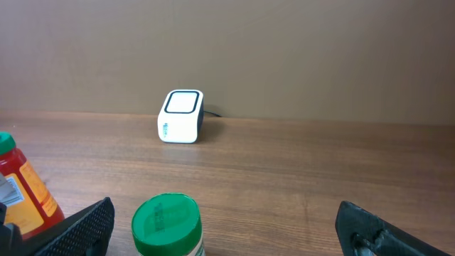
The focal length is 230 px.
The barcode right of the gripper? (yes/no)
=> No.
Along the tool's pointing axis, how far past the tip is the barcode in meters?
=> 0.112 metres.
